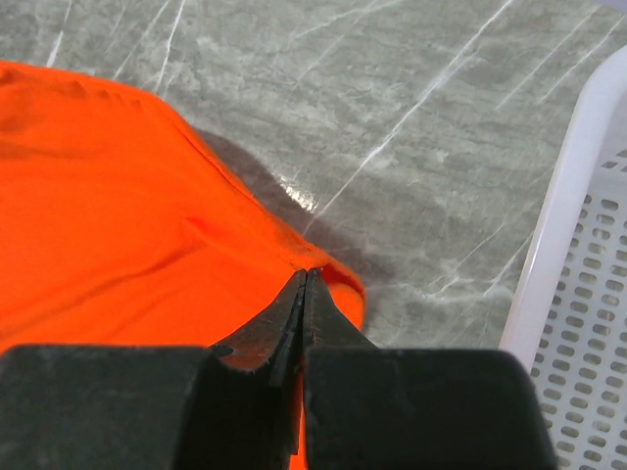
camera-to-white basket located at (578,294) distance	0.239 m
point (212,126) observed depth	0.287 m
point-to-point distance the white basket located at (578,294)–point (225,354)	0.245 m
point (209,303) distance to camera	0.250 m
